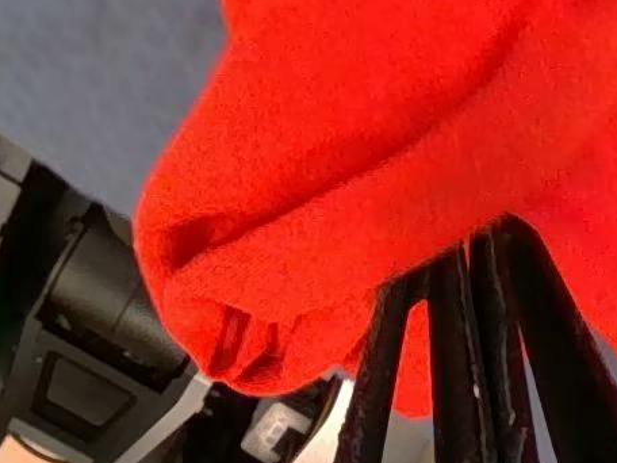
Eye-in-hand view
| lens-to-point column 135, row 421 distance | 704 mm |
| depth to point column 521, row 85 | 109 mm |
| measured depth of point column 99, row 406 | 720 mm |
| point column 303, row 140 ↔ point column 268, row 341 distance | 38 mm |
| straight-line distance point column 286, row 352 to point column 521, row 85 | 57 mm |
